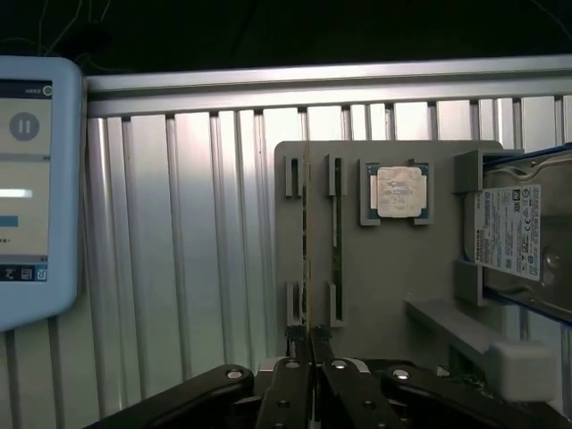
| the tablet screen z distance from camera | 28 cm. |
| hard drive pixel | x=514, y=234 |
| estimated 3D distance, the processor chip at x=396, y=192 to pixel x=346, y=53 | 95 cm. |
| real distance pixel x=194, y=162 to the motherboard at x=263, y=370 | Not in view. |
